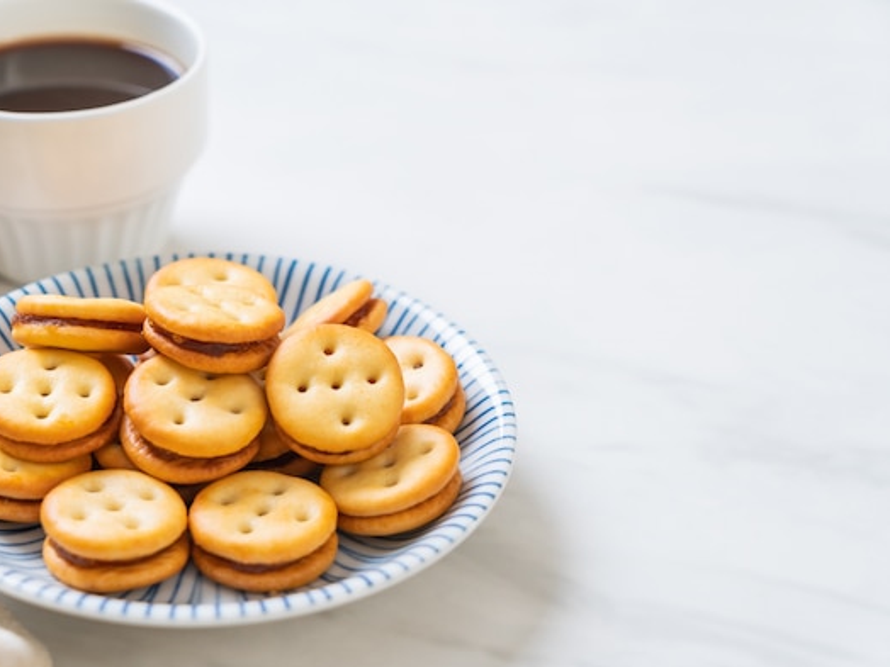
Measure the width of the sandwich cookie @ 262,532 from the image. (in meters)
Just about 0.037 m.
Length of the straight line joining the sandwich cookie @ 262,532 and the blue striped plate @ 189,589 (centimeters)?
~2.5 cm
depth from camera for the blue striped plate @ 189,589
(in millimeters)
About 540 mm from the camera.
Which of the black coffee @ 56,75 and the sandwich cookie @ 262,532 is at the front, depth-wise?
The sandwich cookie is the nearer one.
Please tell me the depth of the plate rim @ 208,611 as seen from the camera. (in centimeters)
51.1 cm, roughly.
